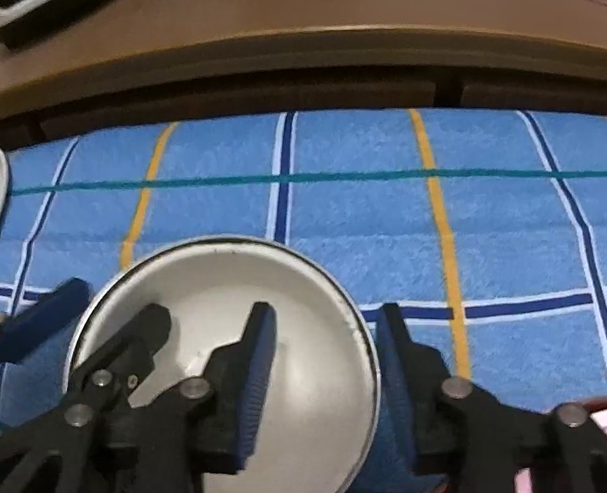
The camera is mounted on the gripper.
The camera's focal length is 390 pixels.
What depth would a depth sensor at the camera report for point 299,479? Measure in cm. Roughly is fine.
=> 11 cm
Depth estimate for point 458,296, please. Measure in cm. Roughly is fine.
=> 16 cm
How far does the camera sit from point 82,186? Measure in cm. Roughly is fine.
=> 22 cm
